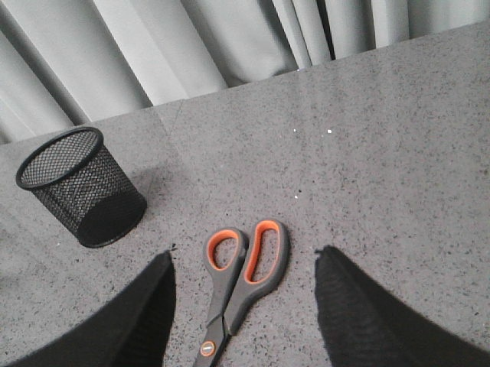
- the bin near <81, 187> left-right relation to gripper: Left
- forward gap from the gripper tips along the approach axis to the scissors near <240, 282>: 5.8 inches
- vertical error from the gripper's centerline to the scissors near <240, 282>, wrist view: 4.4 inches down
- gripper approach offset of the bin near <81, 187>: 8.9 inches
